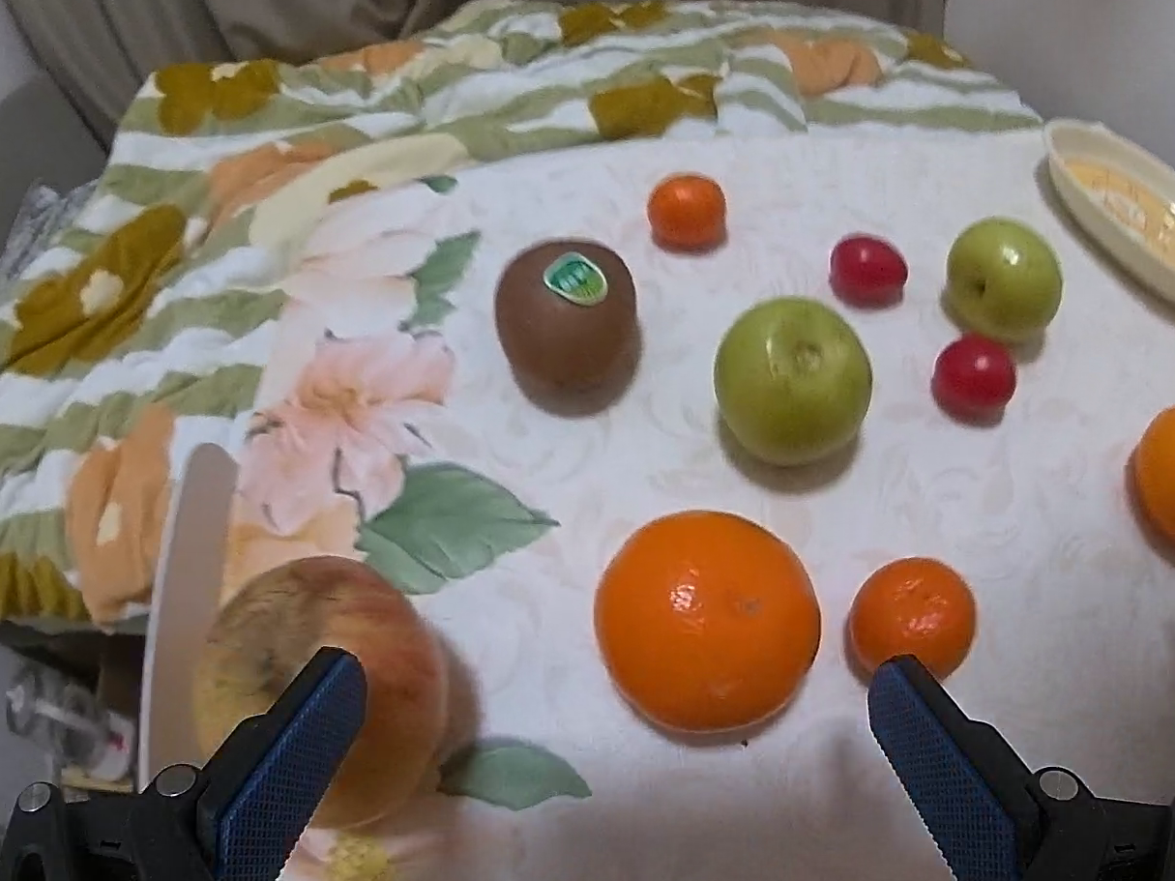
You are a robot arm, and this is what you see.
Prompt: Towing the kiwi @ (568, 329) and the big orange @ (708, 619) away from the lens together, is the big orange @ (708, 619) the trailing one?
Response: yes

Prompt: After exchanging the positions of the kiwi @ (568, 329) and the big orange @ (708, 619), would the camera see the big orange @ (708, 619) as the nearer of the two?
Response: no

